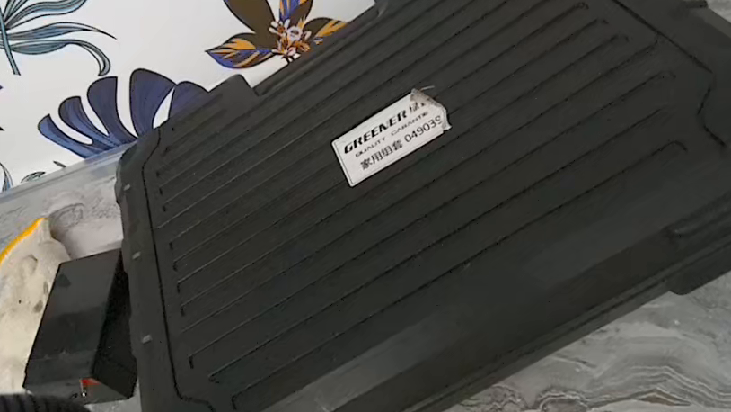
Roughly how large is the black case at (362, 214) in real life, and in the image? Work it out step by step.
Physical span ≈ 35.6 cm
Opposite edges: (133, 336), (727, 22)
Apparent span = √((727 - 133)² + (336 - 22)²) = 672 px
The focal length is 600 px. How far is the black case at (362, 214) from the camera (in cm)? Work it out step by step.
Depth = focal length × physical span / apparent span = 600 × 35.6 / 672 = 31.8 cm
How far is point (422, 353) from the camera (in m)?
0.287
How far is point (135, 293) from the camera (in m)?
0.400
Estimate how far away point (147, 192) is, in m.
0.442
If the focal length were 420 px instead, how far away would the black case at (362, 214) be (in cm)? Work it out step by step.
Depth = focal length × physical span / apparent span = 420 × 35.6 / 672 = 22.2 cm
